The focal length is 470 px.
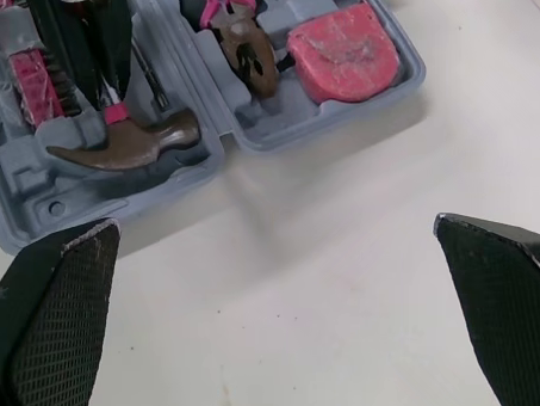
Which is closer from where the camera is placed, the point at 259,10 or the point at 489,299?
the point at 489,299

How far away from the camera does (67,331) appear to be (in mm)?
71

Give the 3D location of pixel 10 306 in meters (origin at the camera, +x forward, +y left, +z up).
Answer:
(0.062, 0.036, -0.014)

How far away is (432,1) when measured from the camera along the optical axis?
31.0 centimetres

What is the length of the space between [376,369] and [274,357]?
0.169 ft

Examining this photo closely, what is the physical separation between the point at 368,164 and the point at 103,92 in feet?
0.492

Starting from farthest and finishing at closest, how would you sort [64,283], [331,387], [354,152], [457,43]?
[457,43] → [354,152] → [331,387] → [64,283]

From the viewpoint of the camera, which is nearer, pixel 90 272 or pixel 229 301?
pixel 90 272

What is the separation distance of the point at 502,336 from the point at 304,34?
0.224 meters

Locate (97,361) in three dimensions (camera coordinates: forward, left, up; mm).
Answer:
(85, 32, -30)

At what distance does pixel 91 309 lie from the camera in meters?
0.083

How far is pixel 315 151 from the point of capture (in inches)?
10.51

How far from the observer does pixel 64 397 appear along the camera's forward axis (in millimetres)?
69

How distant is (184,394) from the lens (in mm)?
223

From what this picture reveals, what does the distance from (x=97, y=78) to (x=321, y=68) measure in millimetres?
122

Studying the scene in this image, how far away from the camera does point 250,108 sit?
0.261 m

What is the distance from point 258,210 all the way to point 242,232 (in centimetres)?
1.5

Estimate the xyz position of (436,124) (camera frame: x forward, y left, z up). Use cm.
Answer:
(28.2, -9.9, 4.7)

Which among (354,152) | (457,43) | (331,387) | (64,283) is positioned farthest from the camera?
(457,43)

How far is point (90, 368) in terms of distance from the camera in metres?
0.081

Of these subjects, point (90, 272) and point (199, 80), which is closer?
point (90, 272)

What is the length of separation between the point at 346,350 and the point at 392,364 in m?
0.025

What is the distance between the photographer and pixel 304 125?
256 mm
